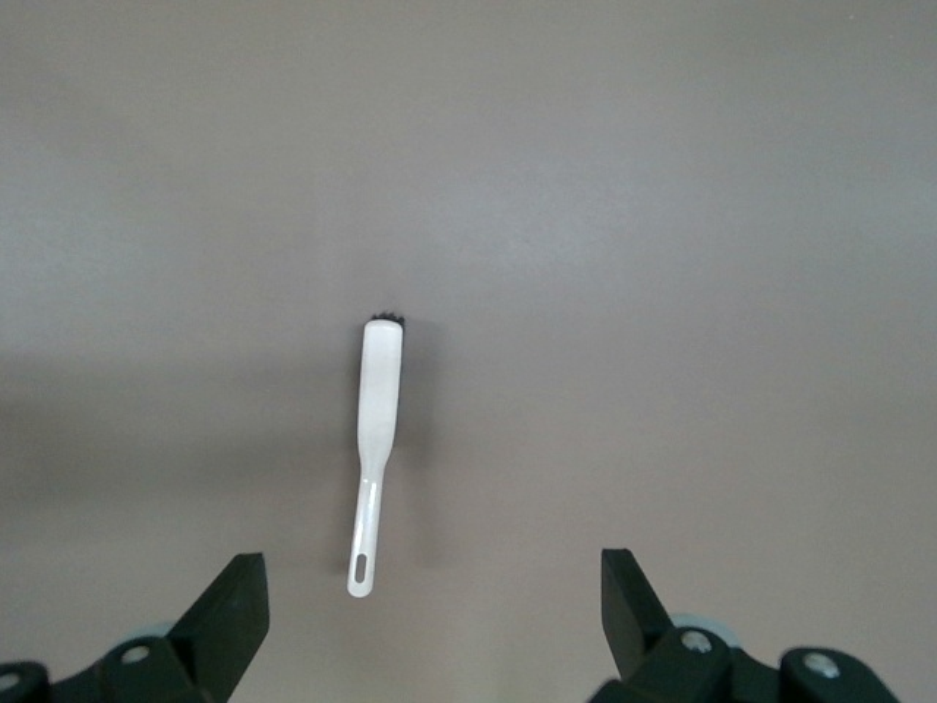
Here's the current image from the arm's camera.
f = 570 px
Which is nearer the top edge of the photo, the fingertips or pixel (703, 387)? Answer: pixel (703, 387)
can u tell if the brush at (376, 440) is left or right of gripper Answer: left
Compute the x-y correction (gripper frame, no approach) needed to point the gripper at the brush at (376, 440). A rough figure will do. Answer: 0.08 m left, then 0.08 m down
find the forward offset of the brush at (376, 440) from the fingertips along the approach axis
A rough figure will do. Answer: 0.42 m
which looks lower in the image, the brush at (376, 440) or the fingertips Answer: the fingertips
